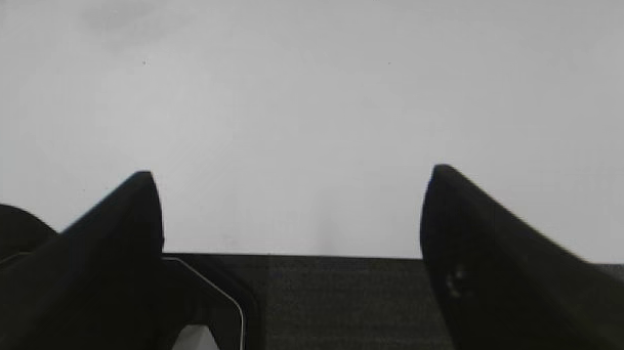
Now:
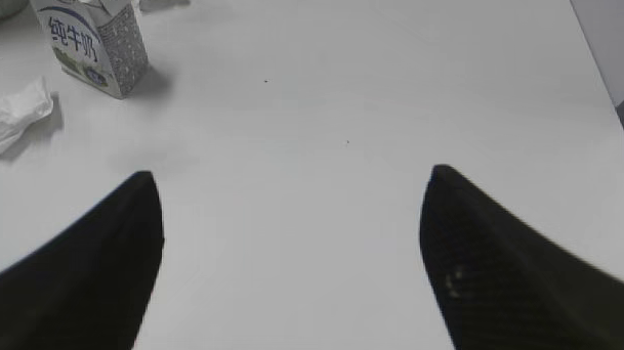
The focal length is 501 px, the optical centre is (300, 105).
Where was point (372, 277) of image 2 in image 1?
[392, 160]
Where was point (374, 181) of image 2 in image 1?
[402, 47]
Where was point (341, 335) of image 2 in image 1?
[355, 220]
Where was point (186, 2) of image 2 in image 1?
out of view
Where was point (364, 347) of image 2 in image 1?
[378, 233]
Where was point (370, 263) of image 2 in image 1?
[390, 144]
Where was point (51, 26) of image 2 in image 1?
out of view
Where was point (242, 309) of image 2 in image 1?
[247, 192]
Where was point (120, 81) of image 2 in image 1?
out of view
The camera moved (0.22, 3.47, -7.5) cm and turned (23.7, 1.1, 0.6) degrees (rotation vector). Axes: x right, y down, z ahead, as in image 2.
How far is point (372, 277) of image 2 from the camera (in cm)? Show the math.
Same point in image 1: (392, 160)
Lens distortion: small
Without the rotation = (392, 160) rotated by (-23.7, -1.1, -0.6) degrees = (397, 392)
Disparity in y = 392 - 277 = 115 px
Pixels from centre = 392 - 105 = 287 px
Depth = (focal length * move down - pixels from centre * move ahead) / disparity = (501 * 3.47 - 287 * (-7.5)) / 115 = (1738.47 - (-2152.5)) / 115 = 3890.97 / 115 = 33.8 cm
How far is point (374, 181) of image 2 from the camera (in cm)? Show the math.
Same point in image 1: (402, 47)
Lens distortion: small
Without the rotation = (402, 47) rotated by (-23.7, -1.1, -0.6) degrees = (396, 258)
Disparity in y = 258 - 181 = 77 px
Pixels from centre = 258 - 105 = 153 px
Depth = (focal length * move down - pixels from centre * move ahead) / disparity = (501 * 3.47 - 153 * (-7.5)) / 77 = (1738.47 - (-1147.5)) / 77 = 2885.97 / 77 = 37.5 cm
